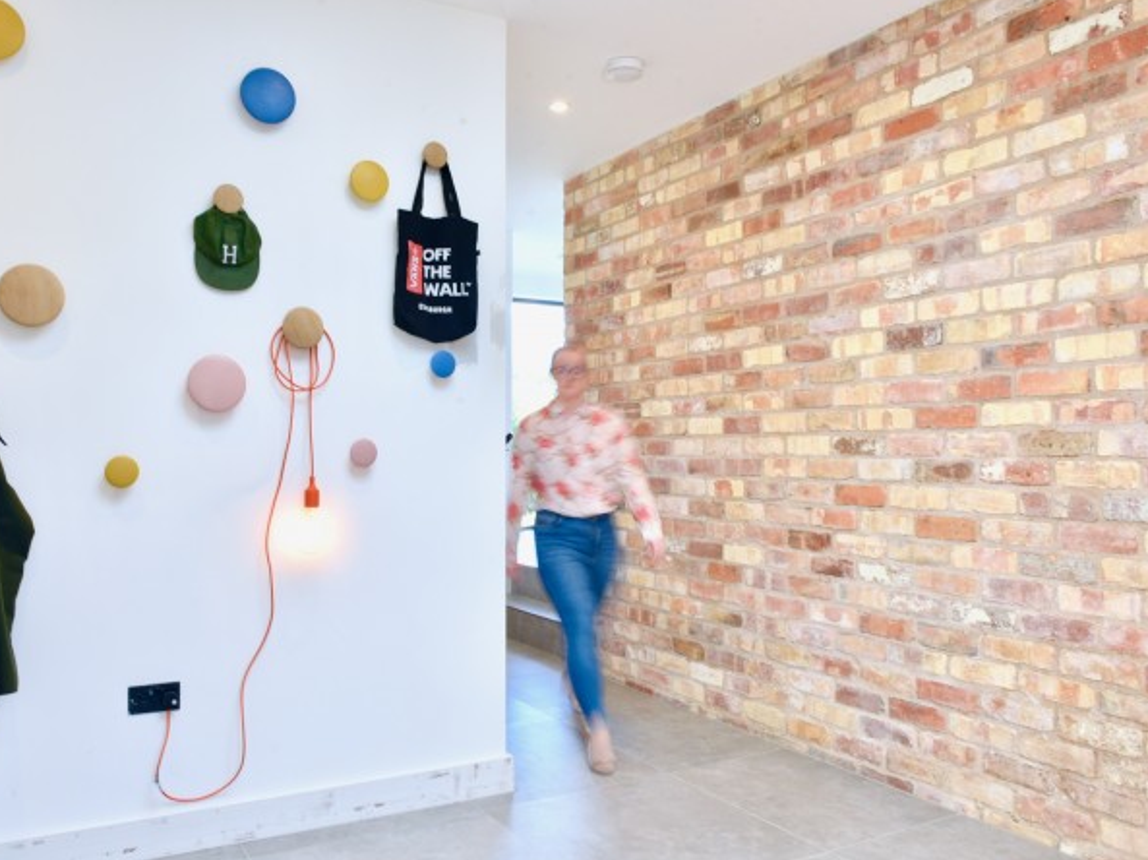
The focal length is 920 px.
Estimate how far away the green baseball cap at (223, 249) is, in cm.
234.6
